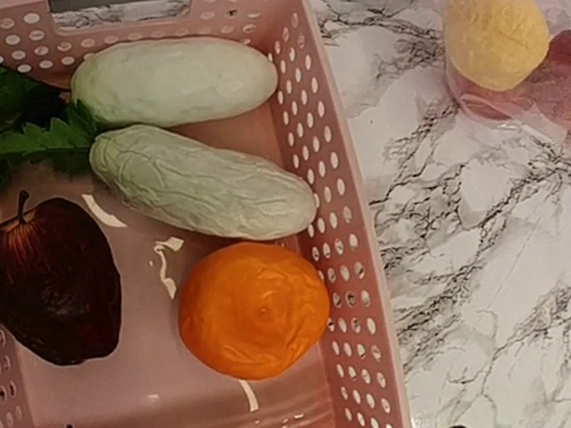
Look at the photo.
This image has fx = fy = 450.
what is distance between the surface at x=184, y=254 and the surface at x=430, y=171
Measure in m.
0.200 meters
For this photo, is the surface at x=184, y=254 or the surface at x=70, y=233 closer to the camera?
the surface at x=70, y=233
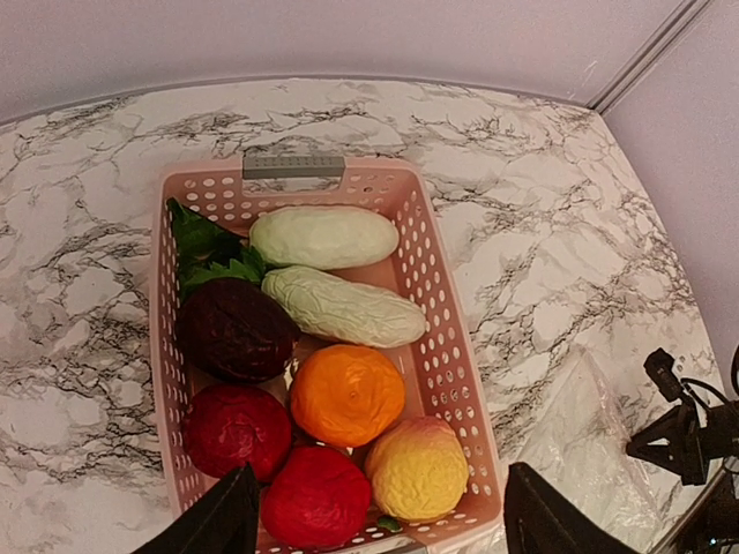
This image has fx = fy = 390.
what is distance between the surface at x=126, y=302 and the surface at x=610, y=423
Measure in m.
0.514 meters
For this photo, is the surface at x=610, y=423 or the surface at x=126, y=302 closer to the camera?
the surface at x=126, y=302
